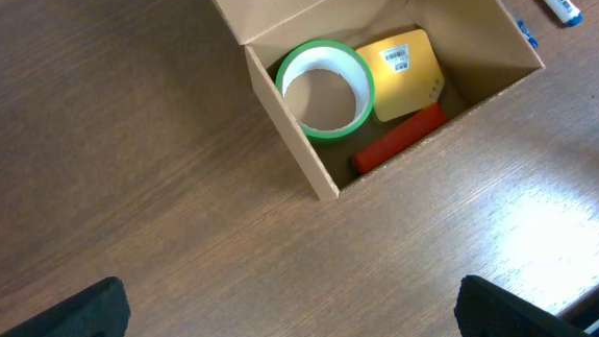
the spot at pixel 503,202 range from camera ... 348 mm.
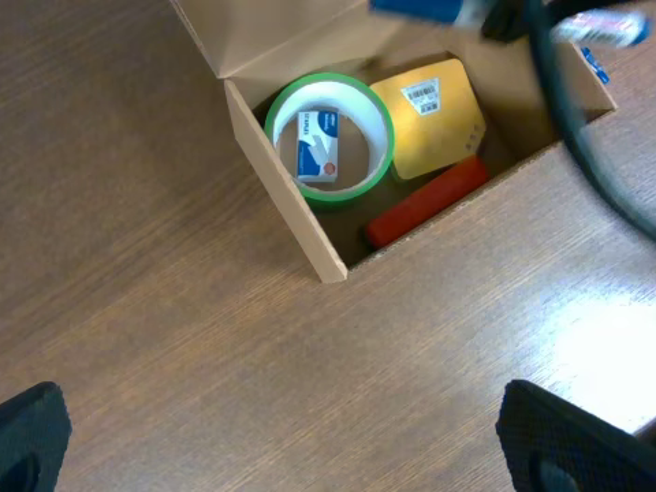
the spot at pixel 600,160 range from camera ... 379 mm.
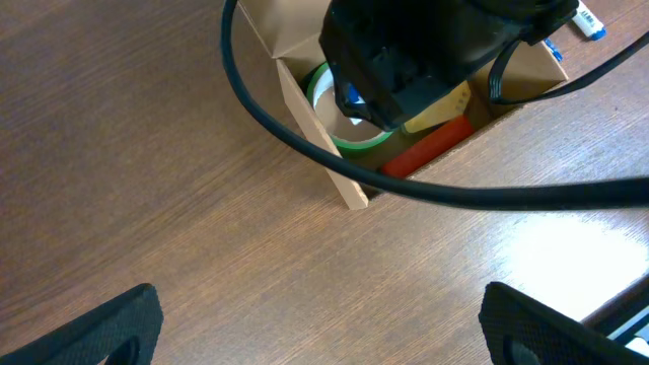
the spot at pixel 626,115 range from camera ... 360 mm.
